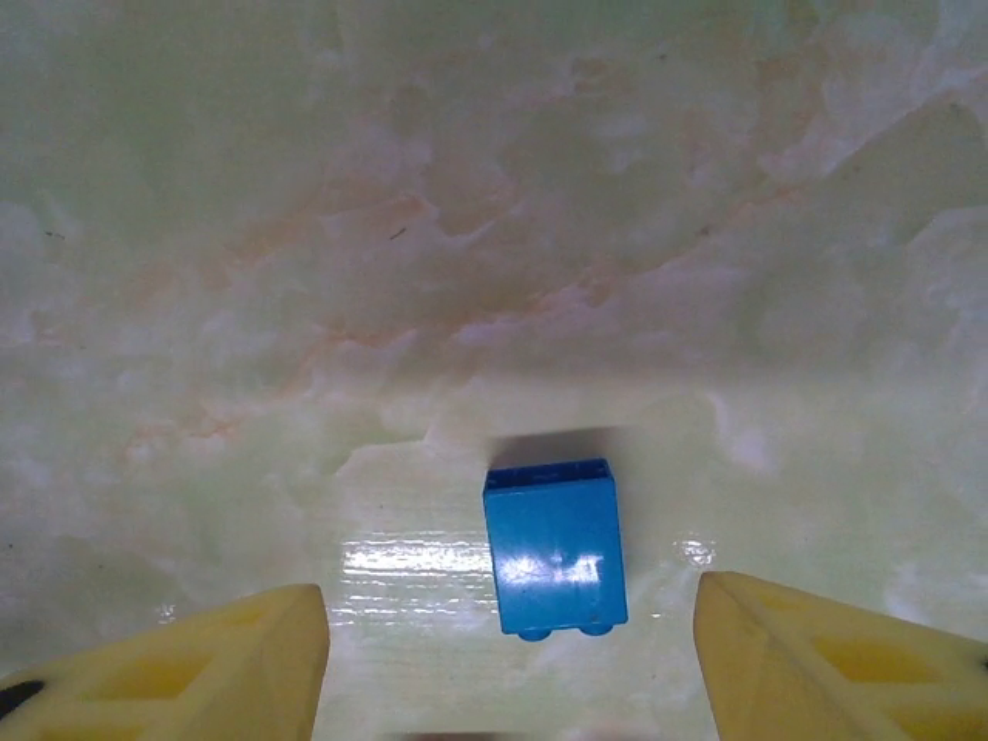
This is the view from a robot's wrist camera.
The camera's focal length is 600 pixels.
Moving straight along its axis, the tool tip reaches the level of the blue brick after 0.045 m.
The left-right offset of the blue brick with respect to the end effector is 0.011 m to the right.
